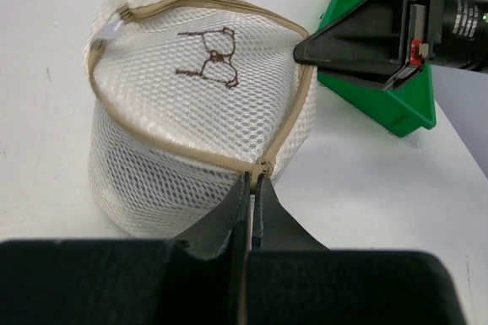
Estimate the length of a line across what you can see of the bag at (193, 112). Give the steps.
True size ≈ 12.9 cm
Endpoints: (94, 112), (314, 112)
Size in the image = 314 − 94 = 220 px
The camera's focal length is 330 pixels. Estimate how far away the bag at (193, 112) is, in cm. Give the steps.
Depth = focal length × true size ÷ size in the image = 330 × 12.9 ÷ 220 = 19.4 cm
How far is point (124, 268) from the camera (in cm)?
3.2
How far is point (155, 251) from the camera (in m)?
0.033
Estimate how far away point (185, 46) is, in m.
0.208
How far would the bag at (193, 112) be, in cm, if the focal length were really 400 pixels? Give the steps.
Depth = focal length × true size ÷ size in the image = 400 × 12.9 ÷ 220 = 23.5 cm
